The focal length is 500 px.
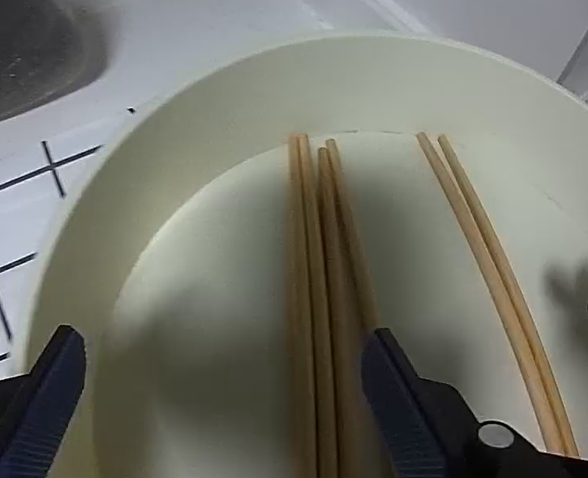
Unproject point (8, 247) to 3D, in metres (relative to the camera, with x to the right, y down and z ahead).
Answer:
(-0.132, 0.006, 0.205)

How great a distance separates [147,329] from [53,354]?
0.09m

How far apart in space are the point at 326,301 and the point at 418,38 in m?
0.13

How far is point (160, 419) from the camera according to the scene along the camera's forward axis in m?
0.17

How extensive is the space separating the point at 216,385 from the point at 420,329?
0.286ft

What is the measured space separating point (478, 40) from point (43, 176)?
0.25m

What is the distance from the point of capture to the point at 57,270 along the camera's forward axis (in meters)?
0.14

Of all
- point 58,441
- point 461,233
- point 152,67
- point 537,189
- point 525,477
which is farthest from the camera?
point 152,67

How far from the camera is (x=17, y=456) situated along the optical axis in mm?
71

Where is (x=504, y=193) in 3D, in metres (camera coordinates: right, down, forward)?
(0.113, -0.022, 0.249)

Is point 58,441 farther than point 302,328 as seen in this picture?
No

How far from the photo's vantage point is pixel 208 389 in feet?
0.58

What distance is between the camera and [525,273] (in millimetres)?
228

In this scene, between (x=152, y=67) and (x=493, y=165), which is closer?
(x=493, y=165)

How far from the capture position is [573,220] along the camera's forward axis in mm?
248

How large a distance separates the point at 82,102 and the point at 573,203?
28.9 cm

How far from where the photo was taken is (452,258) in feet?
0.73

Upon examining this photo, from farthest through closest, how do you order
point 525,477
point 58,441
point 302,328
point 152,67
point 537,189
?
point 152,67
point 537,189
point 302,328
point 58,441
point 525,477

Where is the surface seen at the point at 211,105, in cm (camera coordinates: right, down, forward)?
(-3.2, -5.2, 18.8)

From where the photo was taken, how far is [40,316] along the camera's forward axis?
12.6cm

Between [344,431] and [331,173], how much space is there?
0.380 ft

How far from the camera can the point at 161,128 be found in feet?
0.56

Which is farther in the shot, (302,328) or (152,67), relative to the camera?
(152,67)
